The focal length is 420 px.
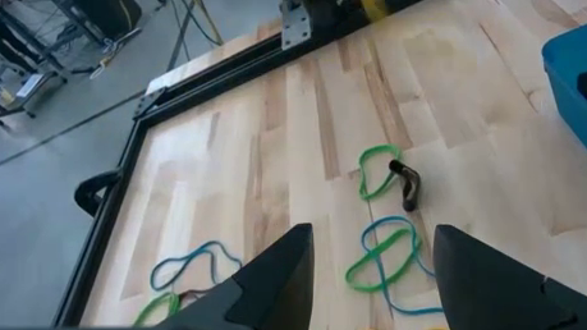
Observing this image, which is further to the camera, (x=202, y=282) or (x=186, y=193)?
(x=186, y=193)

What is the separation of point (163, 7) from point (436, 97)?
471.9 centimetres

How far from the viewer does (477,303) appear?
0.076 meters

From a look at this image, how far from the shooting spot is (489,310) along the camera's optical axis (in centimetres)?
7.1

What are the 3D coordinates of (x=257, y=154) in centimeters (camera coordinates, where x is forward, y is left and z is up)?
(54.1, 4.4, 1.4)

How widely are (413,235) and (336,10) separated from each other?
0.404 meters

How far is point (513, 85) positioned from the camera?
0.403m

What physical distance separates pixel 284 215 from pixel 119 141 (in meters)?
2.808

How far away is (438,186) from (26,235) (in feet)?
9.868

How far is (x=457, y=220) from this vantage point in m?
0.337

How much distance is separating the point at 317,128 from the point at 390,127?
10.0 cm

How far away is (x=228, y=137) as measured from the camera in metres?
0.602

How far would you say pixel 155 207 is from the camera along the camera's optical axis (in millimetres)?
575

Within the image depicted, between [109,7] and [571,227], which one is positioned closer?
[571,227]

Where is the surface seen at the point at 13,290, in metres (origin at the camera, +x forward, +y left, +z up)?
(2.404, 1.518, -0.689)

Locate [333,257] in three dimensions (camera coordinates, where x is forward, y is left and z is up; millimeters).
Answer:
(377, -37, -85)

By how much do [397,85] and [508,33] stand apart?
0.459 ft

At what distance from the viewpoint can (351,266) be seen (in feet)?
1.177

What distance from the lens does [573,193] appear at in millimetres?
300

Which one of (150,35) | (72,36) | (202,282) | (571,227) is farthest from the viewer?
(72,36)

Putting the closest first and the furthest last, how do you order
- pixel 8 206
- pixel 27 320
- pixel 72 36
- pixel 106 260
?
pixel 106 260 < pixel 27 320 < pixel 8 206 < pixel 72 36

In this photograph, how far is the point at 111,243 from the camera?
22.46 inches

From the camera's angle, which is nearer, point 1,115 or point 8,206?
point 8,206
